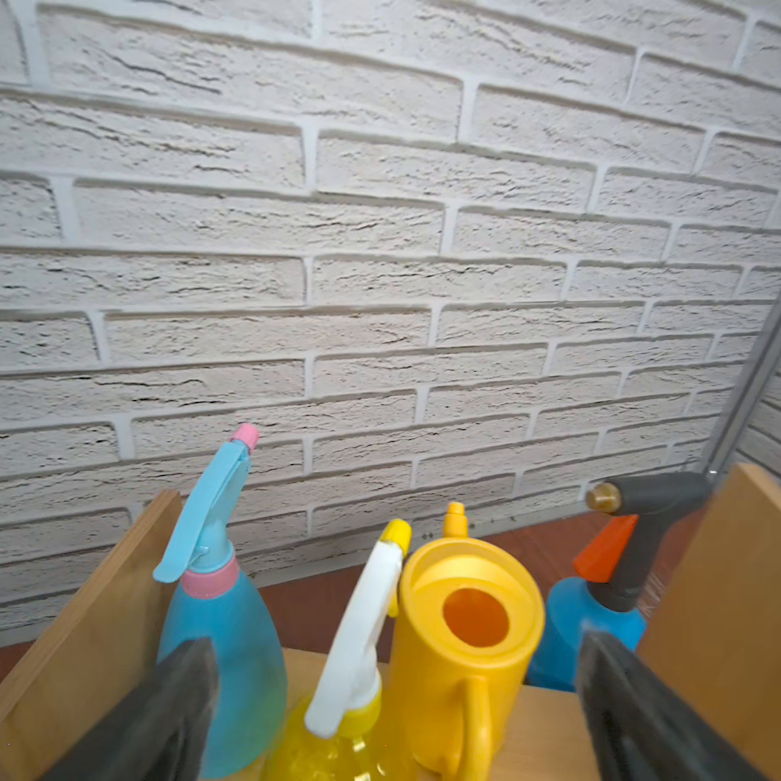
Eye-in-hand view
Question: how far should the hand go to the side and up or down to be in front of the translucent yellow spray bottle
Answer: 2.0 cm left and 12.6 cm down in the end effector's frame.

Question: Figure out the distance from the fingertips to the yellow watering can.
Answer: 21.4 cm.

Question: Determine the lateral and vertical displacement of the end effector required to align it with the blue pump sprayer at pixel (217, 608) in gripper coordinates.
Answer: The in-plane displacement from the gripper axis to the blue pump sprayer at pixel (217, 608) amounts to 10.3 cm left and 12.1 cm down.

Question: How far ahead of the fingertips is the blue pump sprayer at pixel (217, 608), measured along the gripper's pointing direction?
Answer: It's 11.0 cm.

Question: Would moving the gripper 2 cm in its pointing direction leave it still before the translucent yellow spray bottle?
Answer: Yes

